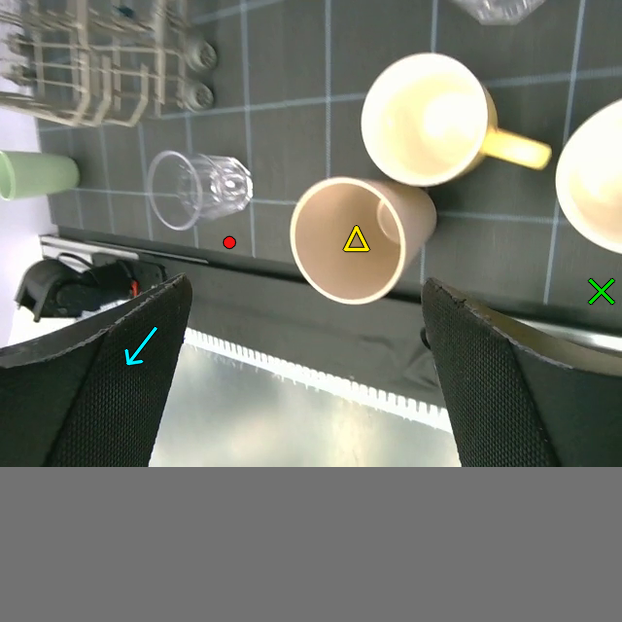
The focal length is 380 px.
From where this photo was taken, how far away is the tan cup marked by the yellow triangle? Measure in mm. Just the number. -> 335
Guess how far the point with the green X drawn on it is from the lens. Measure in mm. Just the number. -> 292
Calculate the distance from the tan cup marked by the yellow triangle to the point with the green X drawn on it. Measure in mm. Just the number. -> 195
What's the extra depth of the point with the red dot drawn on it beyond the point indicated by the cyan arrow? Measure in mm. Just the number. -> 401
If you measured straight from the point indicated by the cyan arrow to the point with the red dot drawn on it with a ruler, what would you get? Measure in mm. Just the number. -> 407
